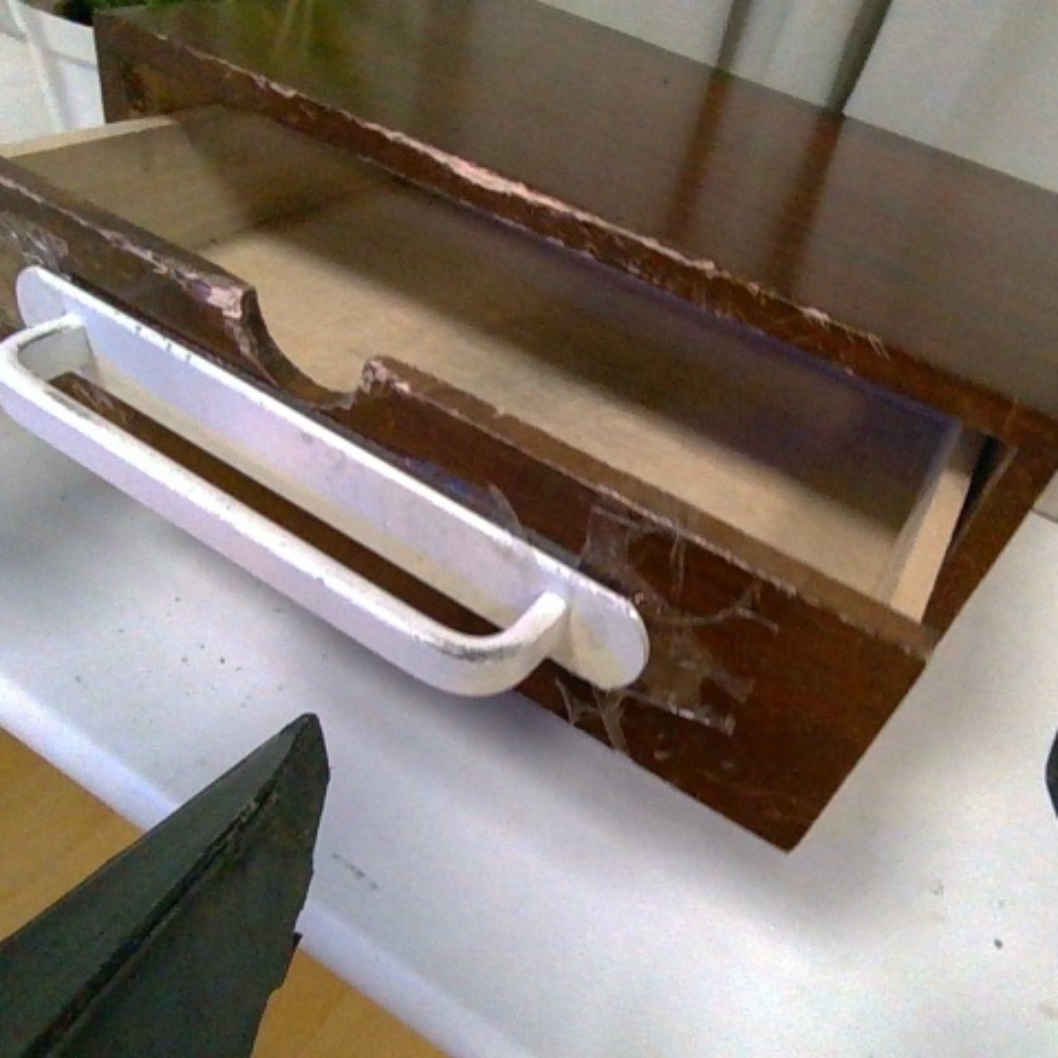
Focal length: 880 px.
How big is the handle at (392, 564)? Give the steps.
Actual size ~ 18.5 cm
Opposite edges: (3, 342), (606, 686)
Apparent size = sqrt((606 - 3)**2 + (686 - 342)**2) = 694 px
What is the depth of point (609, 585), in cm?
20.2
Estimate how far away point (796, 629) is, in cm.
18.2
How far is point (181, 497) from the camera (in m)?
0.21
